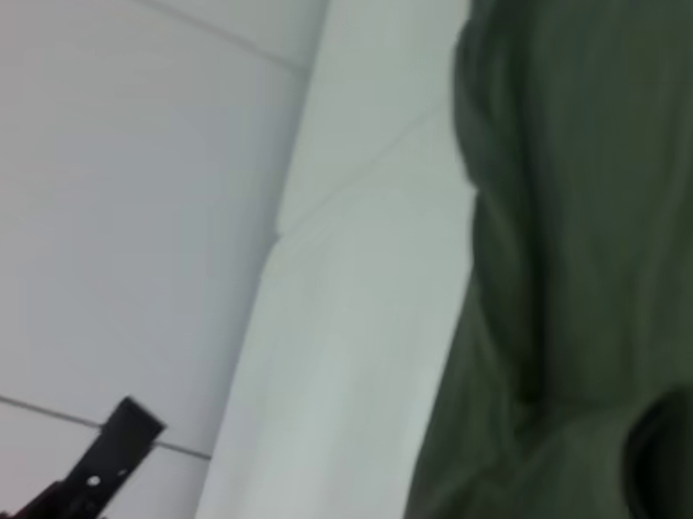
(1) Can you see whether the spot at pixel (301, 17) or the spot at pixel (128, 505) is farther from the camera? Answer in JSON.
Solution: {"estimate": "spot at pixel (301, 17)"}
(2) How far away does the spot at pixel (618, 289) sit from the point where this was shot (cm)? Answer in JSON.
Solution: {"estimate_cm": 42.2}
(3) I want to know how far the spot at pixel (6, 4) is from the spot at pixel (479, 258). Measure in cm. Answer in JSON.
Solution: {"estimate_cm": 59.7}
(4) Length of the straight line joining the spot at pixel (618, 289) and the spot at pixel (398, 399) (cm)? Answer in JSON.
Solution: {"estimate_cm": 19.8}
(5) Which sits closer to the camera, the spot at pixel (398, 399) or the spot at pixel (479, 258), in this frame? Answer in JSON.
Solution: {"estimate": "spot at pixel (479, 258)"}
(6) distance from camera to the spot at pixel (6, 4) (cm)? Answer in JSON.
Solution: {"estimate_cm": 94.5}
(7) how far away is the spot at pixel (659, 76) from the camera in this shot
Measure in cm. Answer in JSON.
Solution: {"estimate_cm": 44.2}
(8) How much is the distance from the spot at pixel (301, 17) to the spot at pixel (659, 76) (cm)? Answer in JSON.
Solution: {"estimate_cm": 68.1}
